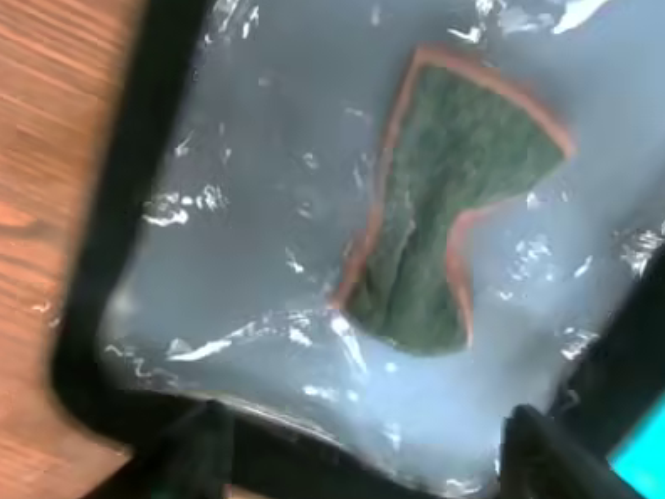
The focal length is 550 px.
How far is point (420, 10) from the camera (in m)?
0.162
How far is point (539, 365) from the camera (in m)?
0.207
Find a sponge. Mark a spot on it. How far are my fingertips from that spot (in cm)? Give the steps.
Where the fingertips would meet: at (362, 430), depth ≈ 9.5 cm
Sponge: at (476, 141), depth ≈ 17.5 cm
Forward = object depth − fingertip depth = 17.5 − 9.5 = 8.0 cm
Right of the fingertips ≈ 3.6 cm
Down from the fingertips ≈ -6.4 cm
Distance = √(forward² + right² + down²) = √(8.0² + 3.6² + (-6.4)²) = 10.9 cm
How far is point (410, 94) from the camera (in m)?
0.171
